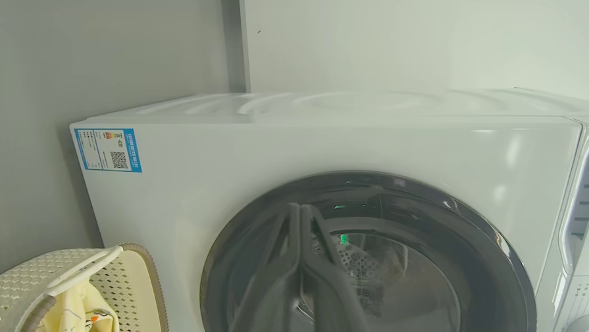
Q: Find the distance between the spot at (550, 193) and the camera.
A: 34.6 cm
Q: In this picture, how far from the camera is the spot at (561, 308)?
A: 38.7 cm
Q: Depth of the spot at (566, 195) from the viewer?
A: 34.4 cm
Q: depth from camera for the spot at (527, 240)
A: 36.6 cm
